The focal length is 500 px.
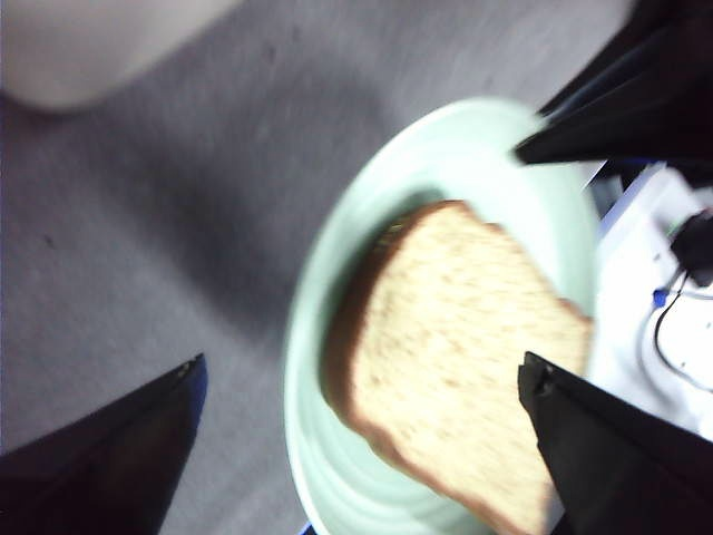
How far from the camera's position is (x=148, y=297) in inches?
13.05

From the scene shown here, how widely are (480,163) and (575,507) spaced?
162 mm

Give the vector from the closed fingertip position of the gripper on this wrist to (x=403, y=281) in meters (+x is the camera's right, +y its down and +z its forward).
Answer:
(0.016, -0.021, 0.078)

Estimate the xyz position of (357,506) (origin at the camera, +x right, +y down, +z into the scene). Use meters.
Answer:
(-0.003, 0.101, 0.215)

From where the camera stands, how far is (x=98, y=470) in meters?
0.09

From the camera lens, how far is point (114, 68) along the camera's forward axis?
0.962ft

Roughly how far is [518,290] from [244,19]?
0.881ft

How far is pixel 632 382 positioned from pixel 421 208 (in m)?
0.35

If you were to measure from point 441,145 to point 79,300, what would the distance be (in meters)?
0.25

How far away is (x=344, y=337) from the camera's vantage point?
7.93 inches

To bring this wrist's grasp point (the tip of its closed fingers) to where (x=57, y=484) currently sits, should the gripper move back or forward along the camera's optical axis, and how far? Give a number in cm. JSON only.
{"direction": "back", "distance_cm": 5.6}

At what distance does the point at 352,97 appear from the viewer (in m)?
0.38

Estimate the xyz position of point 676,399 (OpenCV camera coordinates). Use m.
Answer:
(0.295, 0.124, 0.480)

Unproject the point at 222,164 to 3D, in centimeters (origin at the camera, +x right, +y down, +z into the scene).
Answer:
(-9.7, -7.1, 34.7)

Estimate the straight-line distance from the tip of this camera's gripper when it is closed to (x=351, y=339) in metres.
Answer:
0.07

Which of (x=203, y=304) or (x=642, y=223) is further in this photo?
(x=642, y=223)

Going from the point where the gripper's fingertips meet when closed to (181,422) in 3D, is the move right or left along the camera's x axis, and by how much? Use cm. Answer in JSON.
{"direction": "left", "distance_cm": 4.1}

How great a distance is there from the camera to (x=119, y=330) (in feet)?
1.07

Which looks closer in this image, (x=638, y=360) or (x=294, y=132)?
(x=294, y=132)

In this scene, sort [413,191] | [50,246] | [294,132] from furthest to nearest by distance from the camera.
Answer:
[294,132] → [50,246] → [413,191]

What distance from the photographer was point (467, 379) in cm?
22.5

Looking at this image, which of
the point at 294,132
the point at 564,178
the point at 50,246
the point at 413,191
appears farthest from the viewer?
the point at 294,132

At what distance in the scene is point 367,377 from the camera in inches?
7.89

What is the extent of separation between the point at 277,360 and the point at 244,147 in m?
0.15

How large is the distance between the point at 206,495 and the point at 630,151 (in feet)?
1.06

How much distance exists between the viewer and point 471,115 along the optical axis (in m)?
0.21
